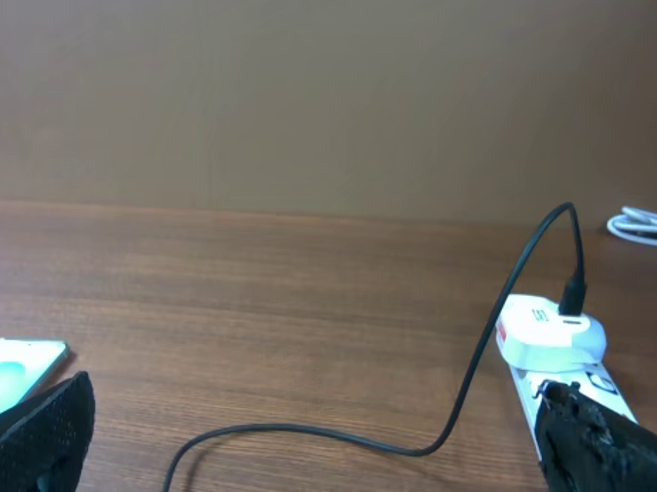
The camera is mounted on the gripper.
> The phone @ x=0, y=377: left or right of the hand?
Hmm, left.
> What's the z-distance of the phone @ x=0, y=377 from the camera in meters?
The camera is 0.345 metres from the phone @ x=0, y=377.
